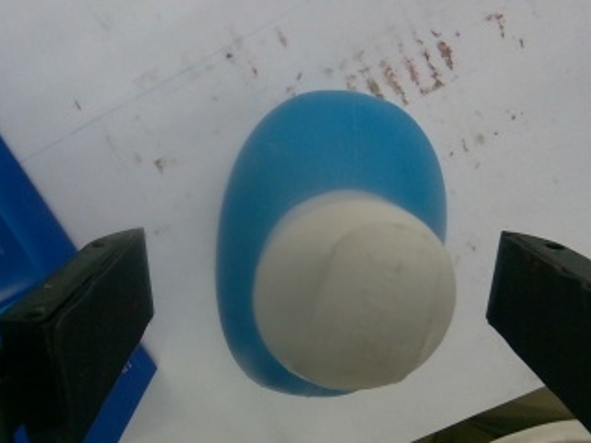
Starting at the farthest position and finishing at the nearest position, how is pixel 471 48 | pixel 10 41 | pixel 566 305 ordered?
pixel 471 48 → pixel 10 41 → pixel 566 305

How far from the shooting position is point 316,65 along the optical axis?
0.874 feet

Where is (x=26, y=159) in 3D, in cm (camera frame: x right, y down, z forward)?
(-16.8, -3.9, 24.3)

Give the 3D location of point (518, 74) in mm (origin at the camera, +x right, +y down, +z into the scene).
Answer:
(153, -102, 282)

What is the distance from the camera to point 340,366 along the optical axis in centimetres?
6.4

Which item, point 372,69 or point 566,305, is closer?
point 566,305

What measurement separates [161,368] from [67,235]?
4.42 inches

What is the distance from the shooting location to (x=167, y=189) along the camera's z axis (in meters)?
0.256

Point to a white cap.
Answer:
(353, 288)

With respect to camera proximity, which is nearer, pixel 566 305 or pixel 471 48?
pixel 566 305

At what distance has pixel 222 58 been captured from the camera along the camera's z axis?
24.3 centimetres

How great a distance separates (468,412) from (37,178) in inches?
13.43

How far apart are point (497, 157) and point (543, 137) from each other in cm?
3.6

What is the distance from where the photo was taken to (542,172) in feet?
0.985

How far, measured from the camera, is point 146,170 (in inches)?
9.94

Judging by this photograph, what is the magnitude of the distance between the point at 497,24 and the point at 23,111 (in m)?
0.311

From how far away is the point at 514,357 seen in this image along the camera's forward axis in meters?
0.300

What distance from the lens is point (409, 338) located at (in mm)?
62
